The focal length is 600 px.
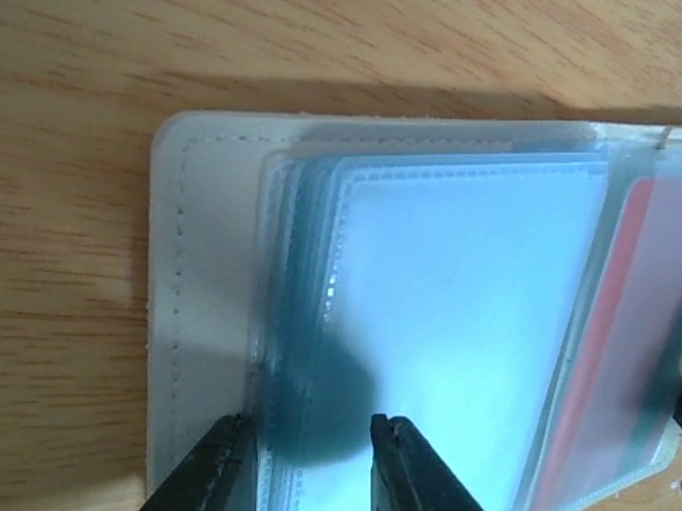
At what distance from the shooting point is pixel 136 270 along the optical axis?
0.081m

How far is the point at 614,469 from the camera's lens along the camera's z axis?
0.158 metres

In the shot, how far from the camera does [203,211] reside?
7.8cm

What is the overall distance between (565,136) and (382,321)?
0.158 feet

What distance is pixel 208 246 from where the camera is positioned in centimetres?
8.0

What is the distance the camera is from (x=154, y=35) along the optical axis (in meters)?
0.070

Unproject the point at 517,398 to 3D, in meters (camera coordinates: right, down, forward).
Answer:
(0.034, 0.028, 0.119)

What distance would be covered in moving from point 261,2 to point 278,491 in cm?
7.4

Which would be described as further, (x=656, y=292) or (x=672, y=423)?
(x=672, y=423)

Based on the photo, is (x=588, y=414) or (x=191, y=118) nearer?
(x=191, y=118)

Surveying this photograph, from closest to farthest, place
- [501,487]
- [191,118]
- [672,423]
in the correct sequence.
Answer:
[191,118] → [501,487] → [672,423]

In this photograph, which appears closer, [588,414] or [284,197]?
[284,197]

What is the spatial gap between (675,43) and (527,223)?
0.055m

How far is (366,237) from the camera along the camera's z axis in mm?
85

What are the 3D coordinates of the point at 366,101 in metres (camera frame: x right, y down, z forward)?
(0.004, -0.023, 0.089)

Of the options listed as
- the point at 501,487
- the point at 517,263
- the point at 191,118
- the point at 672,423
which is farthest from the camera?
the point at 672,423

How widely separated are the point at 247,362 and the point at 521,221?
50mm

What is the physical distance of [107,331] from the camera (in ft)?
0.269

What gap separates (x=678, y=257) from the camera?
133 millimetres

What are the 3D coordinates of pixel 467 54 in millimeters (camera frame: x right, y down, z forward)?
(20, -32, 95)

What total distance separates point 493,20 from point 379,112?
0.97 inches

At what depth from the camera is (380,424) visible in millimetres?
92

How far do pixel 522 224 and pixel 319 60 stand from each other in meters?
0.044
